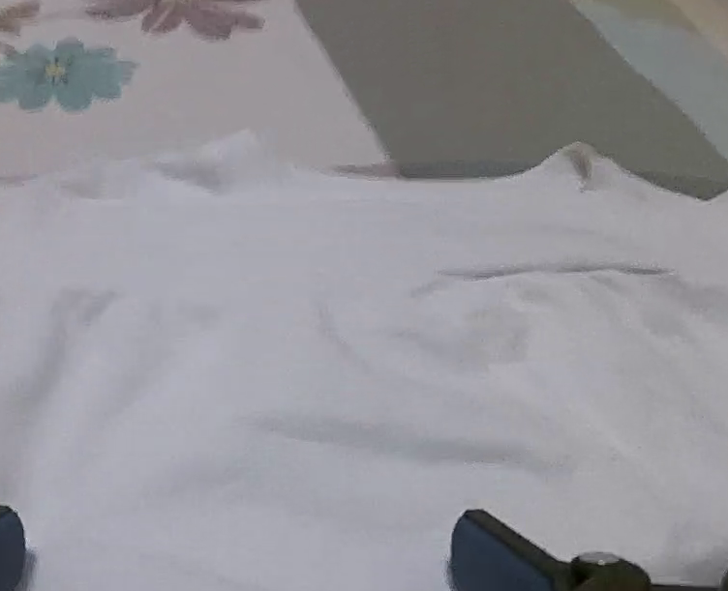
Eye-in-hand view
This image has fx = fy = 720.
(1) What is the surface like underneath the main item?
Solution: It is a patterned surface with flowers and blocks of pale and grey-green colour.
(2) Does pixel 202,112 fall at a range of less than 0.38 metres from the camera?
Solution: yes
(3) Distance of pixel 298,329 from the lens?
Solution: 0.203 metres
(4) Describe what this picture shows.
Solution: A slightly wrinkled piece of white fabric is spread over a floral and colour-blocked surface, with dark gripper jaws at the bottom edge.
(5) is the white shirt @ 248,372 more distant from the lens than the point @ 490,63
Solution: no
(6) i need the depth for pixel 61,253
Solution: 0.203 metres
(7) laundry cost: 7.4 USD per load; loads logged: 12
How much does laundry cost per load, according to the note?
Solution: 7.4 USD per load
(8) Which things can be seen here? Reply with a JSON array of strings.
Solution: ["white cloth", "patterned surface", "dark gripper jaws"]
